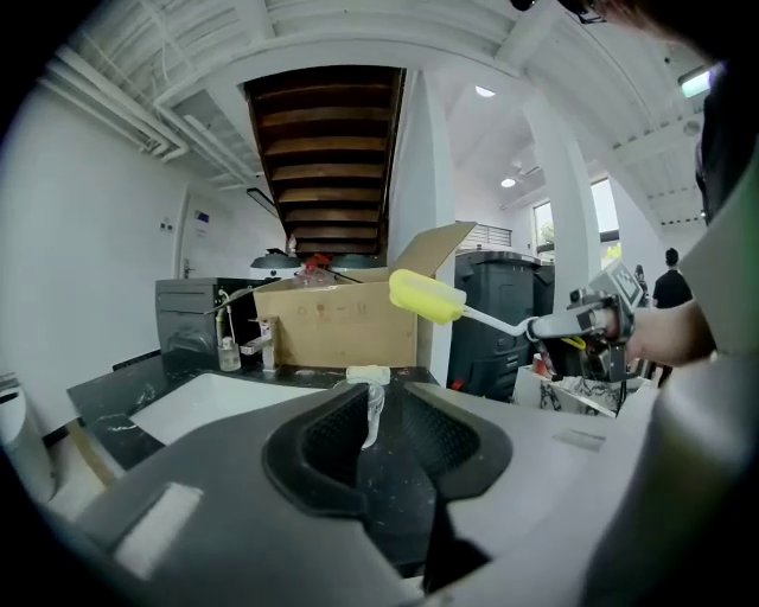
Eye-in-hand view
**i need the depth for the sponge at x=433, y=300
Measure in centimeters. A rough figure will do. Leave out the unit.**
18

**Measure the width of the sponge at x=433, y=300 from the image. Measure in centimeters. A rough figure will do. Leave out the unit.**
4

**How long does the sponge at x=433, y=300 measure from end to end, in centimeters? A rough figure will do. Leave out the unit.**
8

